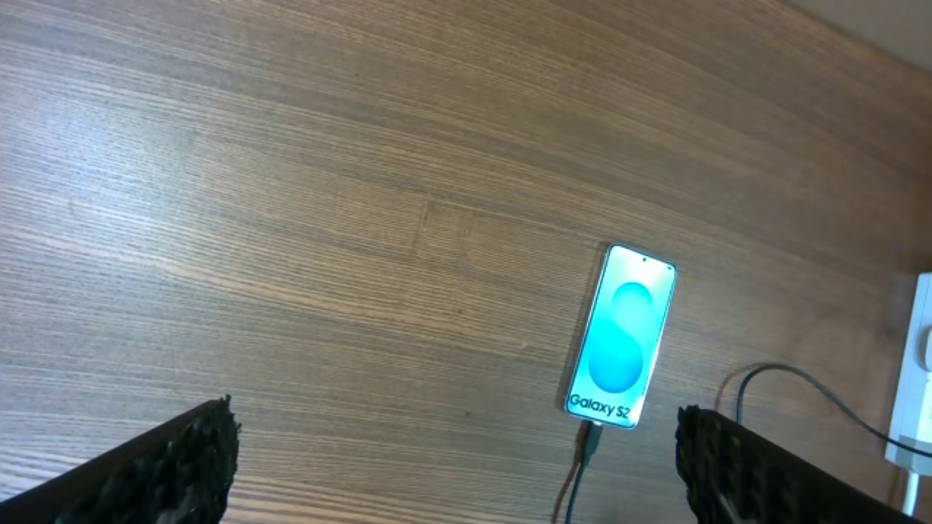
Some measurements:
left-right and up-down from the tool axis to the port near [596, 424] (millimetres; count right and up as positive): [108, -221]
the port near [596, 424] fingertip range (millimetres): 332
